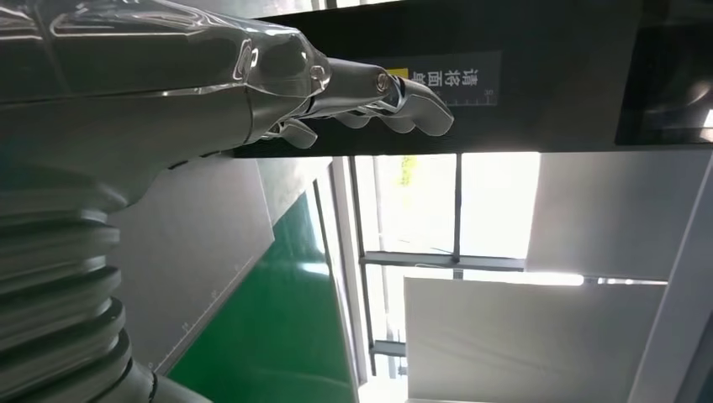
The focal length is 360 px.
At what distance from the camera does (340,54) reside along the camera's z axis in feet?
1.318
